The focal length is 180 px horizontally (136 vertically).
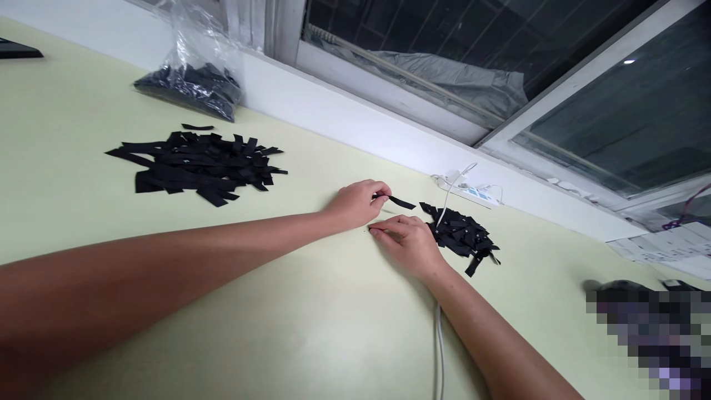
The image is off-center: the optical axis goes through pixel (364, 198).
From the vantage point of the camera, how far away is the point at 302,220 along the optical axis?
0.211 metres

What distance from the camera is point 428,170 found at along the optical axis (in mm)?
581

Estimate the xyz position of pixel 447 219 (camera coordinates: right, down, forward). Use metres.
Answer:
(0.187, 0.063, 0.403)

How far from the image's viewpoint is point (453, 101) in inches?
25.25

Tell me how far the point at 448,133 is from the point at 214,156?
63.5 centimetres

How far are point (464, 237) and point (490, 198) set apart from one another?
0.338m

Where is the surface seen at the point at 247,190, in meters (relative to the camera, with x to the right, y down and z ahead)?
(-0.185, -0.015, 0.279)

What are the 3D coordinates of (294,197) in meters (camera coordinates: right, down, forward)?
(-0.123, -0.002, 0.307)

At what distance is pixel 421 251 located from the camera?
0.246 metres

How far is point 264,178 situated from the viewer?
1.022ft

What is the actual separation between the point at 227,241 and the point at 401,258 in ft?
0.693

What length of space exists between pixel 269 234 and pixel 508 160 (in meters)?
0.754

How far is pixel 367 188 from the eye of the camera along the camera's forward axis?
0.266 meters

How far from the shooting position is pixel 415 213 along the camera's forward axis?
16.64 inches

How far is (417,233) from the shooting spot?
25.5cm

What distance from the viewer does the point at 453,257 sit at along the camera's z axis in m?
0.348
